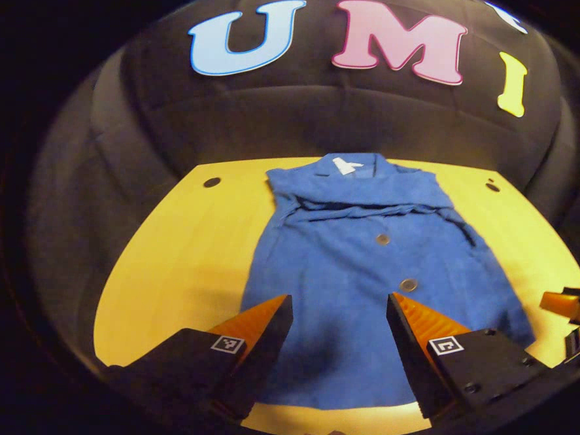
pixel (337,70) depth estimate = 15.6 in
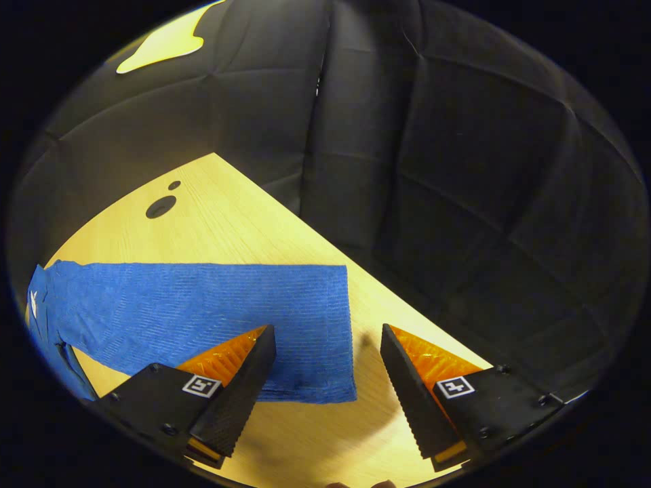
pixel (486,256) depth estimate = 16.8 in
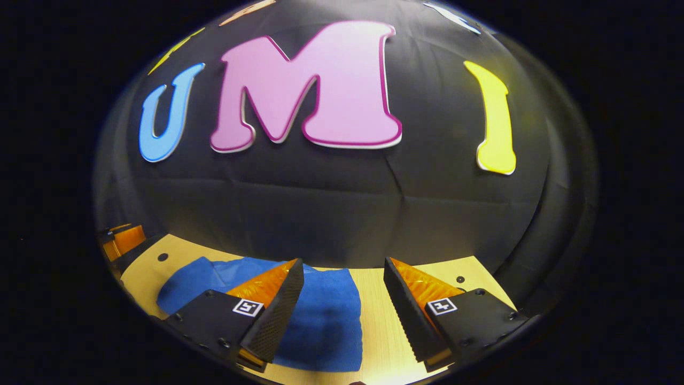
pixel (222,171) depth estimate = 10.6 in
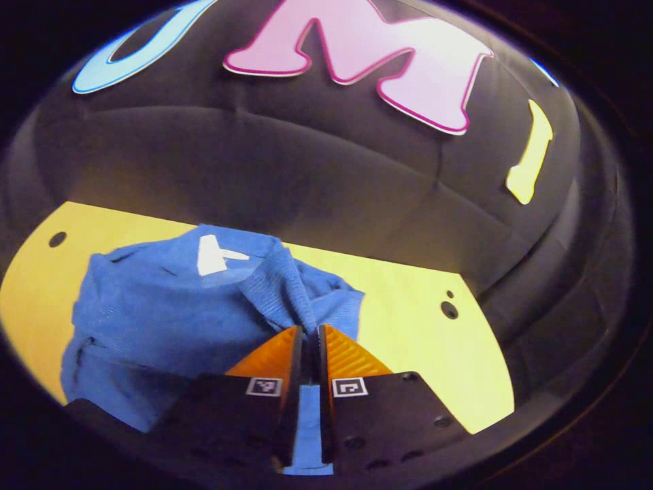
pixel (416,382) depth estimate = 2.5 in
